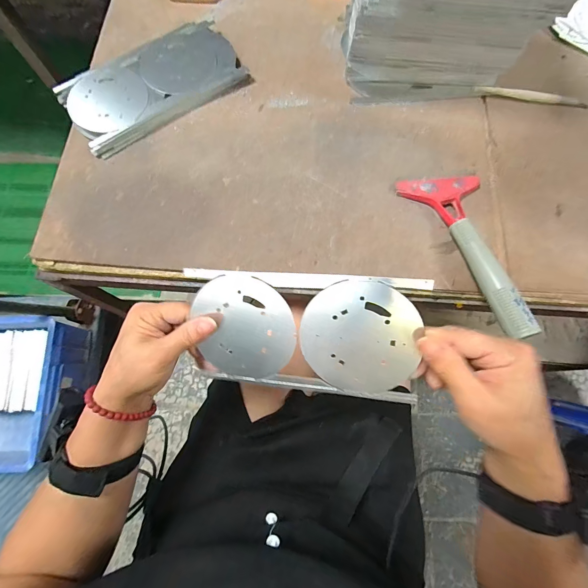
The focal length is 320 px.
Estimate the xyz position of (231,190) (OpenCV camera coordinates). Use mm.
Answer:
(-75, -124, 387)

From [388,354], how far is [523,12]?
389 mm

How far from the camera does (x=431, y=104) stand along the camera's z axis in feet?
1.40

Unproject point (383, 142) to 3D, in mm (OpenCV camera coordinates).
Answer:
(112, -189, 405)

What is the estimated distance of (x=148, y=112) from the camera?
401mm

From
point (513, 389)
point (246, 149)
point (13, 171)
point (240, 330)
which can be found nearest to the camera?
point (513, 389)

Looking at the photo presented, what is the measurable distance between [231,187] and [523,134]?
1.227 feet

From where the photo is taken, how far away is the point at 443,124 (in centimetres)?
41.7

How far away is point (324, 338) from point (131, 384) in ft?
0.54

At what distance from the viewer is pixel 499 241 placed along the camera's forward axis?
14.69 inches

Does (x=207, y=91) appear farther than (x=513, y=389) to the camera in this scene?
Yes

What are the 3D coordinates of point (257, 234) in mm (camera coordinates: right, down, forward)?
(-41, -68, 369)

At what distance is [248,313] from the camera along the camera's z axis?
271mm

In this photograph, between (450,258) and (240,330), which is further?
(450,258)

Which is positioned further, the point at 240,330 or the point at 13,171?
the point at 13,171

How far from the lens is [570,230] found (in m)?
0.38

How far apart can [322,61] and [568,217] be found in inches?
14.51

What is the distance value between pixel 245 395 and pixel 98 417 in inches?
6.75

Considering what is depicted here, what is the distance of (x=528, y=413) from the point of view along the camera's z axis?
212mm

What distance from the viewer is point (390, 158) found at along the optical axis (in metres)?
0.40

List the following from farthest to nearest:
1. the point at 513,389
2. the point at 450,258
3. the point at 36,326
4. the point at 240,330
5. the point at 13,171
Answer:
1. the point at 13,171
2. the point at 36,326
3. the point at 450,258
4. the point at 240,330
5. the point at 513,389

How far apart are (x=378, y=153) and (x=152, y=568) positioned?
45.9 centimetres

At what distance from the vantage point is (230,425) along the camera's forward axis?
0.42 meters
